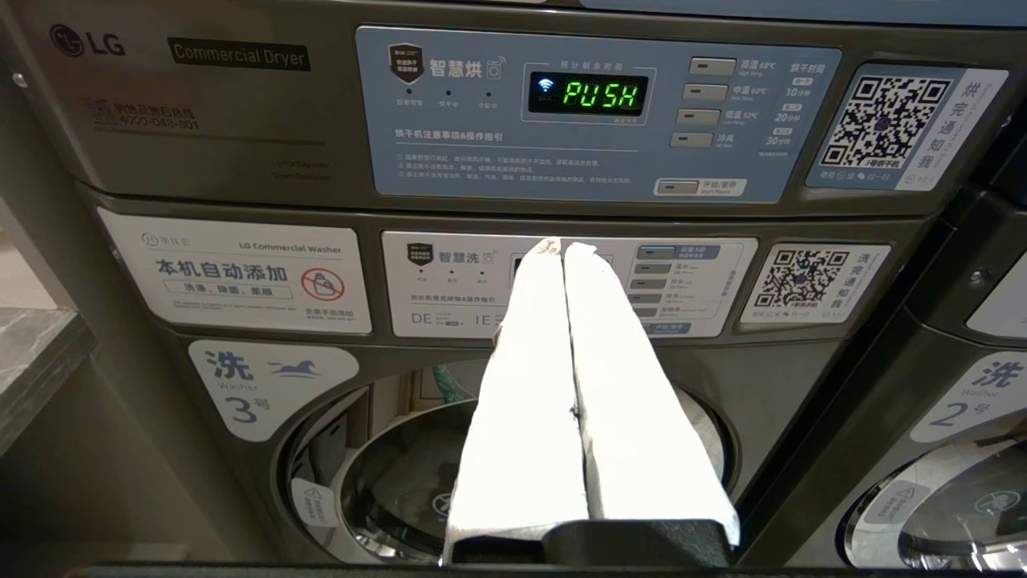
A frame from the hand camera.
Do you think the QR sticker at (893, 103) or the matt white label at (258, 275) is closer to the camera?
The QR sticker.
Along its longest axis, how long is the matt white label at (258, 275)?
Approximately 18.7 centimeters.
How far from the camera would you say the square code sticker at (814, 279) is?
Approximately 44.1 centimeters.
